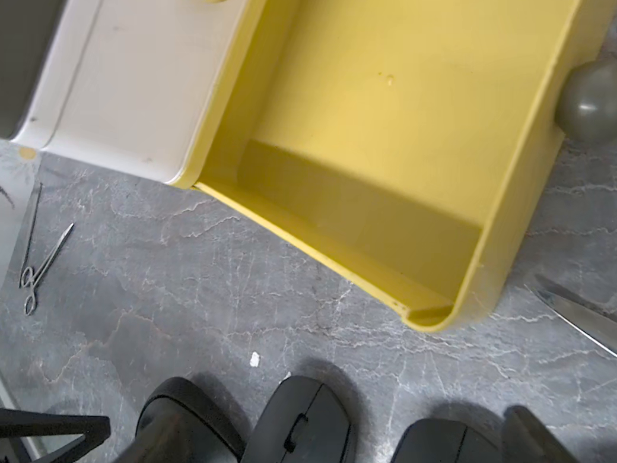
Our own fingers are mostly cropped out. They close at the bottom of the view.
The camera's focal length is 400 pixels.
Projected onto the approach axis, the distance from the fingertips to the open drawer at (x=404, y=47) comes to 7.2 inches.
The open drawer at (x=404, y=47) lies to the gripper's right.
